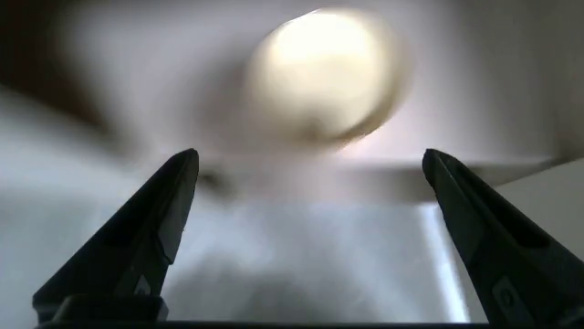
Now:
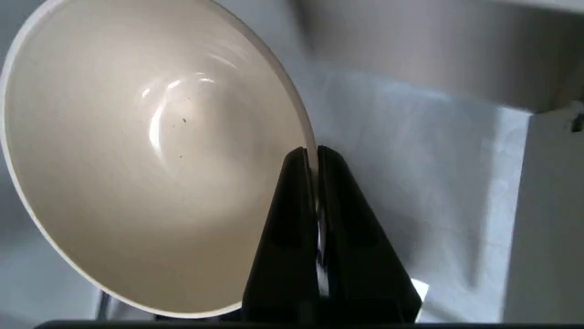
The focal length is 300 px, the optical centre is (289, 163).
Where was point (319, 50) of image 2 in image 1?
[234, 200]
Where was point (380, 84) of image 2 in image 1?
[306, 206]
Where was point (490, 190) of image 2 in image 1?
[440, 279]
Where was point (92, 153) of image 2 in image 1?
out of view
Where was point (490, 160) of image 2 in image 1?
[427, 249]
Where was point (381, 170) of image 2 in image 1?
[333, 289]
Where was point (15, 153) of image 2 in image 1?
out of view
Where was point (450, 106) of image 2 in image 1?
[373, 209]
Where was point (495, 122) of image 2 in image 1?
[418, 213]
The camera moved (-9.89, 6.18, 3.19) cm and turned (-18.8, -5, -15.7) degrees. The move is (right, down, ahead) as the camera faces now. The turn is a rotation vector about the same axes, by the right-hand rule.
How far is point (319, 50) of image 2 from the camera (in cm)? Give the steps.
In image 1: (234, 200)
Lens distortion: small
Without the rotation = (234, 200) rotated by (18.8, 5, 15.7) degrees = (265, 89)
Parallax in x = 265 - 319 = -54 px
Pixels from centre = 265 - 289 = -24 px
Depth = (focal length × move right - pixels from centre × move ahead) / parallax = (300 × (-9.89) - (-24) × 3.19) / (-54) = (-2967 - (-76.56)) / (-54) = -2890.44 / (-54) = 53.5 cm
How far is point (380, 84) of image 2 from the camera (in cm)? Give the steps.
In image 1: (306, 206)
Lens distortion: small
Without the rotation = (306, 206) rotated by (18.8, 5, 15.7) degrees = (334, 115)
Parallax in x = 334 - 380 = -46 px
Pixels from centre = 334 - 289 = 45 px
Depth = (focal length × move right - pixels from centre × move ahead) / parallax = (300 × (-9.89) - 45 × 3.19) / (-46) = (-2967 - 143.55) / (-46) = -3110.55 / (-46) = 67.6 cm
